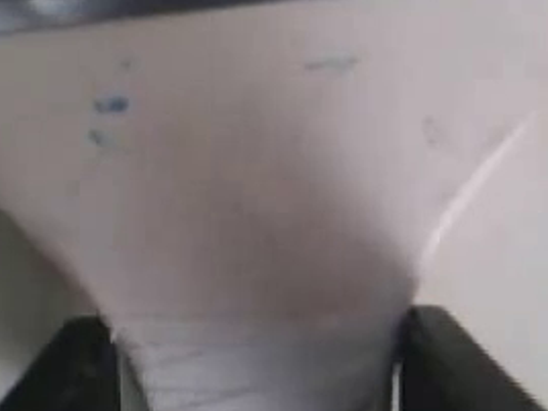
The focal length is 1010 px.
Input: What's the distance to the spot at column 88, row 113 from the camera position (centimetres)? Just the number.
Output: 10.1
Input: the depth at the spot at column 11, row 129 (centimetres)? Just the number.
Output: 10.1
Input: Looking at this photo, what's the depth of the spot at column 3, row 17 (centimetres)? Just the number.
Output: 9.7
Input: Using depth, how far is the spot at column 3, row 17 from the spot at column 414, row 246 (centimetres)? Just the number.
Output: 4.9
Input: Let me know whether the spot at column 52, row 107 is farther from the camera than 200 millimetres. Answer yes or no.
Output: No
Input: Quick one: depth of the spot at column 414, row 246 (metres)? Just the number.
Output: 0.109
